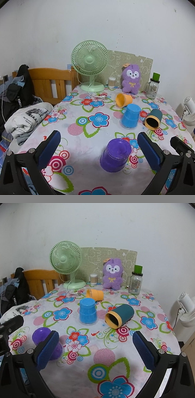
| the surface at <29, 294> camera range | 36 inches |
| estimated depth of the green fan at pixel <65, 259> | 19 inches |
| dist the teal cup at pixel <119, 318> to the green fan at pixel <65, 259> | 17 inches |
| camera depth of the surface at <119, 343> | 10 inches |
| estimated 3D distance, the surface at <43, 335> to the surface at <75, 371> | 5 inches |
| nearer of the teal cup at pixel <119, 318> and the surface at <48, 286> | the teal cup at pixel <119, 318> |
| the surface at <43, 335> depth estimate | 7 inches |
